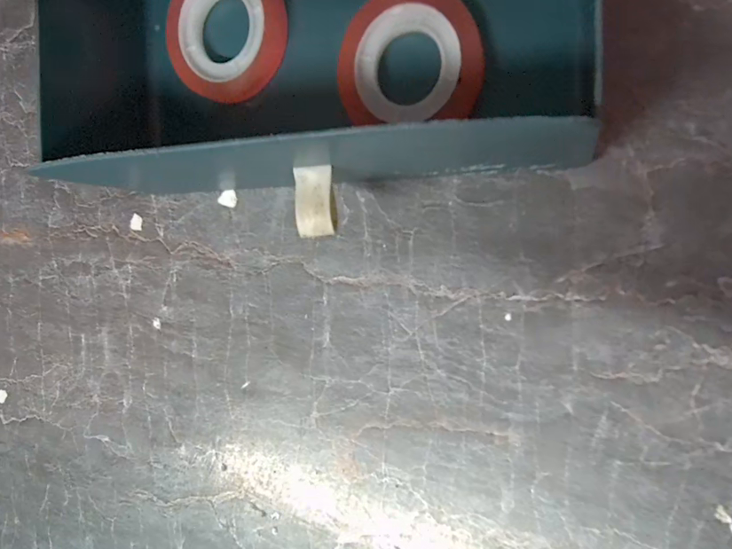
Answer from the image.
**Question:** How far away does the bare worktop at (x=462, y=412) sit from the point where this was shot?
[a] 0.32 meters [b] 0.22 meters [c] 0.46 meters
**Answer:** b

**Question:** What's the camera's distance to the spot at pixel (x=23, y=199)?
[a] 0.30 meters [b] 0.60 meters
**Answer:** a

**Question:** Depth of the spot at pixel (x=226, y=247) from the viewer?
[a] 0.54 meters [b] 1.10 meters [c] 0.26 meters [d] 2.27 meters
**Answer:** c

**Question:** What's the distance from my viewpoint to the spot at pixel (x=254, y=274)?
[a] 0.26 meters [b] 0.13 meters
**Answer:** a

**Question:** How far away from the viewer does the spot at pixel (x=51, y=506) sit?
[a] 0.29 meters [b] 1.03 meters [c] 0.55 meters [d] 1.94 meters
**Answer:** a

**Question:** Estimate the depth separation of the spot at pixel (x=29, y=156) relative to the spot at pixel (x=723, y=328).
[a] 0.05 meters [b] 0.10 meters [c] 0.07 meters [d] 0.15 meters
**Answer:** b

